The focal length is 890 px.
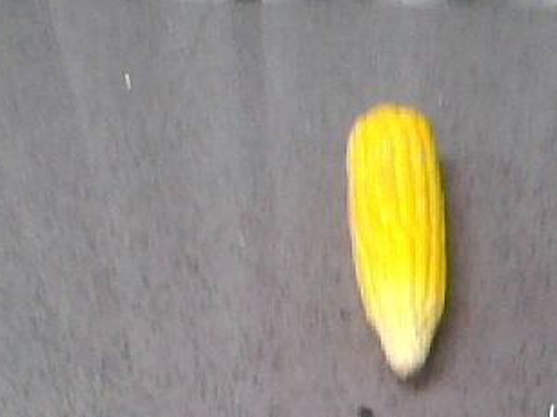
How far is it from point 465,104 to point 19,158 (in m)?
0.284

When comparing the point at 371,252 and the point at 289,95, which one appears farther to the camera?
the point at 289,95

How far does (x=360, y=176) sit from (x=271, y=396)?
13.0 centimetres

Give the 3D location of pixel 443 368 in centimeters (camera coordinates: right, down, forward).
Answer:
(7.7, 7.5, 41.2)

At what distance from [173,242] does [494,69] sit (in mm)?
274

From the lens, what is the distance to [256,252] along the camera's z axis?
48.2cm

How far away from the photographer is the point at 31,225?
1.662 ft

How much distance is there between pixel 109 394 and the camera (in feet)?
1.344

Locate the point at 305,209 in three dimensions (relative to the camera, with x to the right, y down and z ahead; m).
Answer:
(0.016, 0.001, 0.510)

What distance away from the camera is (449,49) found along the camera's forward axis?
651 millimetres

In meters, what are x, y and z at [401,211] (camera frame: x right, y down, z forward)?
(0.061, 0.001, 0.438)

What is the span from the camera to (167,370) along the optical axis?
41.9 cm

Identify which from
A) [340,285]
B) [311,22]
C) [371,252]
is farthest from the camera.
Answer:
[311,22]

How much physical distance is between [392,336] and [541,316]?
89 millimetres

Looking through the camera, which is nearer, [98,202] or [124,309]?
[124,309]

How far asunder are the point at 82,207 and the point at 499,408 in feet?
0.857

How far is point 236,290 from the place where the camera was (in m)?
0.459

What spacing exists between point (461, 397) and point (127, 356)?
0.518 feet

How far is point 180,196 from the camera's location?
523mm

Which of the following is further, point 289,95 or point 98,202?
point 289,95

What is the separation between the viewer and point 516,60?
2.081 ft

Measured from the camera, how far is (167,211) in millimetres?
513

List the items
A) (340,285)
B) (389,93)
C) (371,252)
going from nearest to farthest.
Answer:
(371,252) → (340,285) → (389,93)
